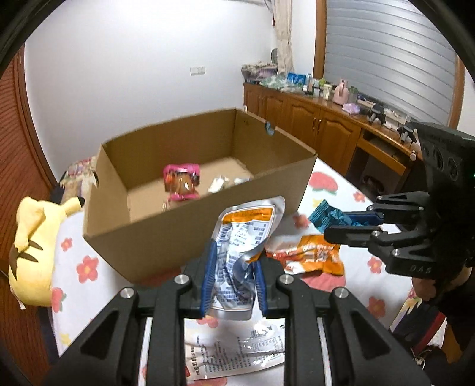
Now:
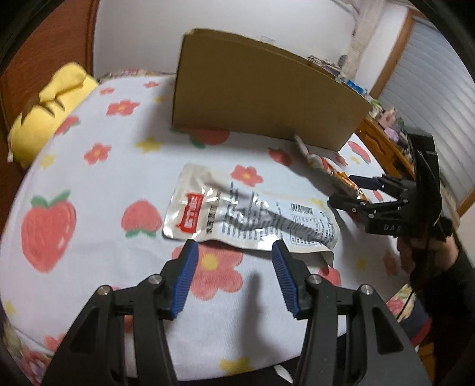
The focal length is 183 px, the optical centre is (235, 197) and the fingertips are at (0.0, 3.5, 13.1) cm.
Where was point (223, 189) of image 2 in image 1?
[194, 345]
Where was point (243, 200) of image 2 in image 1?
[210, 350]
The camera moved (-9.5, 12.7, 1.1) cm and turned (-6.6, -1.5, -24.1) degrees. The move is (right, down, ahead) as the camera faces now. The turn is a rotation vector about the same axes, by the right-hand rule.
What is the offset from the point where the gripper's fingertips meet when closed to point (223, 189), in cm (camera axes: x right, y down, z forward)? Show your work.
Match in image 1: (194, 345)
Lens distortion: too large to triangulate
Depth by eye ~ 16.4 cm
Right of the camera = (x - centre x) * depth / focal length = (223 - 235) * 16.4 / 183 = -1.1 cm
Down from the camera = (y - centre y) * depth / focal length = (189 - 197) * 16.4 / 183 = -0.7 cm
Offset = (right, down, depth) - fingertips = (-1.1, -0.7, 16.4) - (0.0, 3.5, 13.1) = (-1.1, -4.2, 3.3) cm
Between the fingers? no
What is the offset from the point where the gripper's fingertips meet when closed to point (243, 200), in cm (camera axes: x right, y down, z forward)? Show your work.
Match in image 1: (210, 350)
Lens distortion: too large to triangulate
Depth by eye ~ 15.9 cm
Right of the camera = (x - centre x) * depth / focal length = (243 - 235) * 15.9 / 183 = 0.7 cm
Down from the camera = (y - centre y) * depth / focal length = (200 - 197) * 15.9 / 183 = 0.3 cm
Offset = (right, down, depth) - fingertips = (0.7, 0.3, 15.9) - (0.0, 3.5, 13.1) = (0.7, -3.2, 2.8) cm
Between the fingers? no
